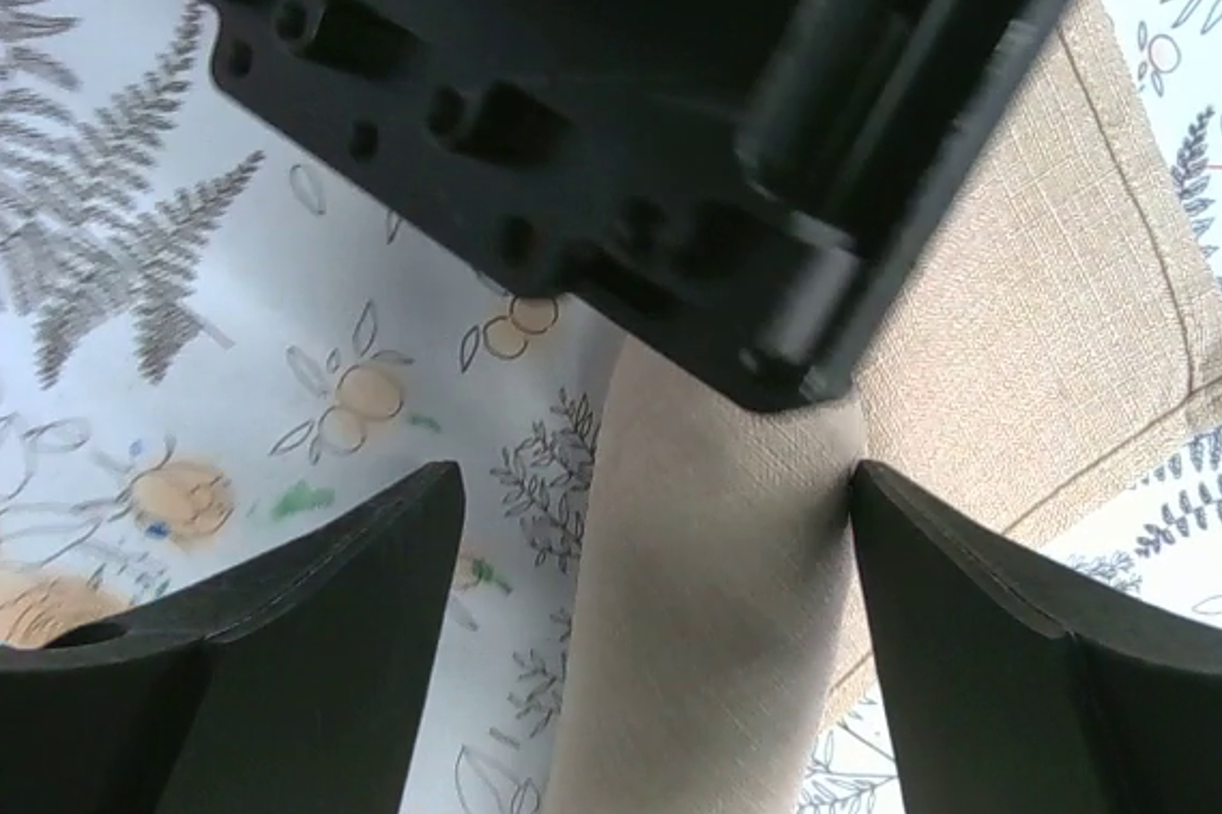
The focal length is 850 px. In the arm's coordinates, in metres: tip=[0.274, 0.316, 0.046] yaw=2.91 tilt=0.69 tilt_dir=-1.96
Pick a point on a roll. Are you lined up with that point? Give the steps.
Roll: at (705, 645)
Spot straight below the gripper: (653, 480)
Gap right in the picture ≈ 0.009 m
Gap up in the picture ≈ -0.031 m
Picture right, in the arm's axes = (cos(yaw), sin(yaw)) = (cos(2.91), sin(2.91)) = (-0.973, 0.230)
Picture up, in the arm's axes = (-sin(yaw), cos(yaw)) = (-0.230, -0.973)
Move = gap right · picture right + gap up · picture up = 0.009 · (-0.973, 0.230) + (-0.031) · (-0.230, -0.973) = (-0.002, 0.032) m
Goal = tip + move = (0.274, 0.316) + (-0.002, 0.032) = (0.272, 0.348) m
Length of the move = √((-0.002)² + 0.032²) = 0.032 m
Lined up (within 0.02 m)? 0.032 ≥ 0.02, so no
